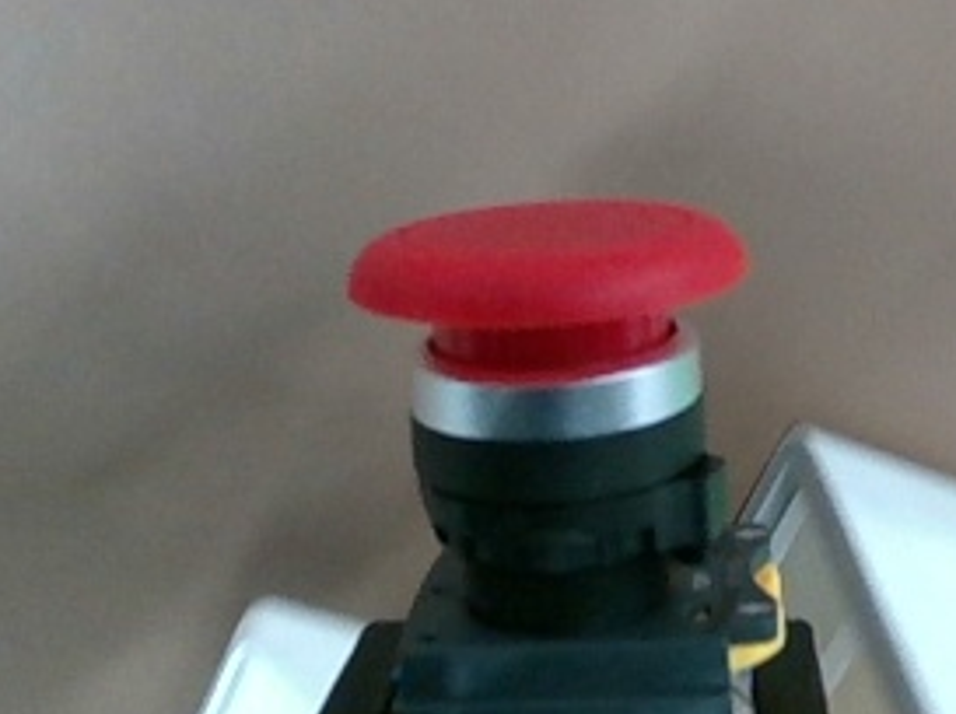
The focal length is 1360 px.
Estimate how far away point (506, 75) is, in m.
0.39
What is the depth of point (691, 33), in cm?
38.7
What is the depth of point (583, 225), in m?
0.15
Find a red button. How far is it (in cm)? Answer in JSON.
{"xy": [548, 271], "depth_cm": 13.3}
